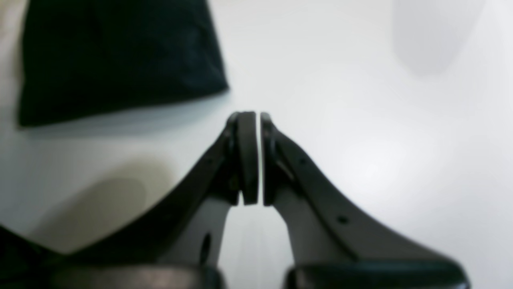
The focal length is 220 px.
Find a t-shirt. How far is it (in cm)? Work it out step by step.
Pixel: (120, 56)
Endpoints: (23, 63), (222, 63)
Size in the image = 222 − 23 = 199 px
Physical size ≈ 16.9 cm
Depth = focal length × physical size ÷ size in the image = 220 × 16.9 ÷ 199 = 18.7 cm
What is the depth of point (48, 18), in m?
0.197
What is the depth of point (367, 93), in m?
0.214
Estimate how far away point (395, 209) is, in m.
0.188
